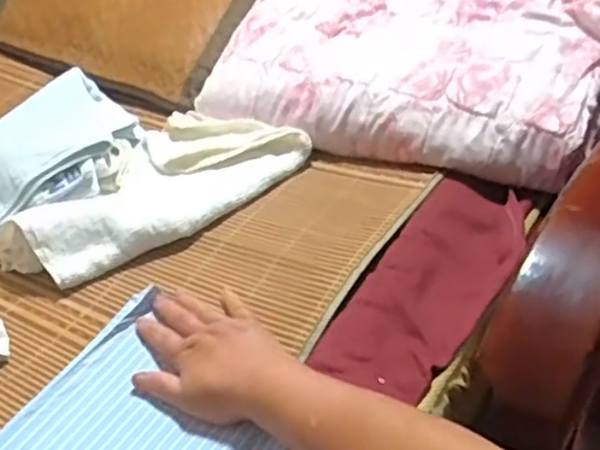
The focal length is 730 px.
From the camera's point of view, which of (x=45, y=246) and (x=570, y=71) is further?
(x=570, y=71)

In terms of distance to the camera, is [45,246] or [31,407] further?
[45,246]

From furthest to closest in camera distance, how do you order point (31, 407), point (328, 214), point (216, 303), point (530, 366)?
point (328, 214), point (216, 303), point (31, 407), point (530, 366)

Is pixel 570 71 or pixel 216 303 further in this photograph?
pixel 570 71

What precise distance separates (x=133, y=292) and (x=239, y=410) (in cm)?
20.5

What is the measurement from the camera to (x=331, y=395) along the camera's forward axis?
464 millimetres

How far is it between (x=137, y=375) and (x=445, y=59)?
1.574 ft

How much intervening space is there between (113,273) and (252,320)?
7.19 inches

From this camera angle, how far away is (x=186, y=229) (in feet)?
2.453

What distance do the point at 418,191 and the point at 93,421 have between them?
0.397 metres

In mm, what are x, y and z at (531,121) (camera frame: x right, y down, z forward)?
(233, -102, 765)

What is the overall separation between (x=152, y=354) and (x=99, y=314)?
80 mm

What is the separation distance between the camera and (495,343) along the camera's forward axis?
0.517 metres

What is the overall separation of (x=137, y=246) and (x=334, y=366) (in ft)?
0.831

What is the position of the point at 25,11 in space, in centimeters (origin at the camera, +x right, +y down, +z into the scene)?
(-42.9, -32.8, 115.3)

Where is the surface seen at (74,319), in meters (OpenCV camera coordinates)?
(-0.218, 0.091, 0.681)

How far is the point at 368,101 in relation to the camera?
82.0 cm

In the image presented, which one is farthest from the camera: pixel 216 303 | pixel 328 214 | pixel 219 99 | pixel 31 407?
pixel 219 99

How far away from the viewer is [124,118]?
35.12 inches

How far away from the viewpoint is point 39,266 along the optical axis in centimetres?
71.4

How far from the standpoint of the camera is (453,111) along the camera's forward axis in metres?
0.792

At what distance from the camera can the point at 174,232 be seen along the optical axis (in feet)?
2.440

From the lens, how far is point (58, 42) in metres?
1.099
